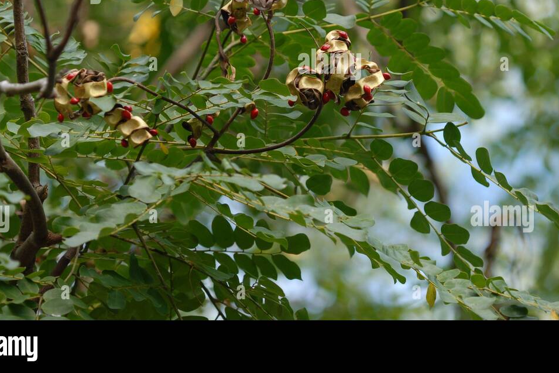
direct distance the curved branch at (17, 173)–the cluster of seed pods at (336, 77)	32.8 cm
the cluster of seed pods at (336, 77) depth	113.6 cm
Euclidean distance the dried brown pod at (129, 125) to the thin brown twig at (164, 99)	5.5 cm
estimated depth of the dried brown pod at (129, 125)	115.5 cm
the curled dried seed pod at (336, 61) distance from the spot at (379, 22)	28.6 cm
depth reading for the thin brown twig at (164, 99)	119.3 cm
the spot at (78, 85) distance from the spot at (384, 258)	35.2 cm
